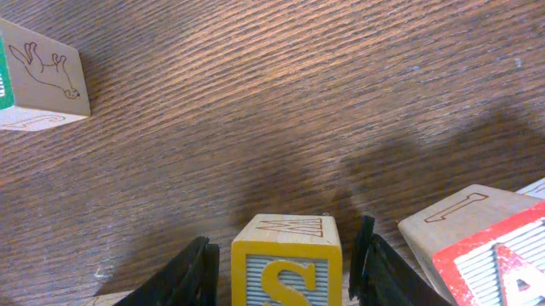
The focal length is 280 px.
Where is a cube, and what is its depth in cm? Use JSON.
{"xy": [44, 100], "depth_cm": 9.9}
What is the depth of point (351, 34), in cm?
10.2
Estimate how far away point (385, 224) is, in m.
0.10
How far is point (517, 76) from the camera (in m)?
0.09
